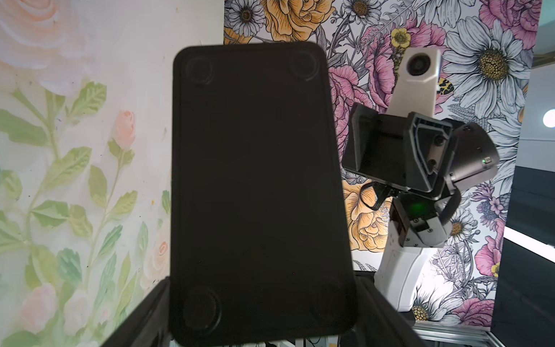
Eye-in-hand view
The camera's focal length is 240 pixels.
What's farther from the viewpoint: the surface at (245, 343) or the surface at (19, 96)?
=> surface at (19, 96)
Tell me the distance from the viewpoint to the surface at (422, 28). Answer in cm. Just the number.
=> 75.9
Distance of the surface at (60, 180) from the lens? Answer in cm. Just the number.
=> 22.4
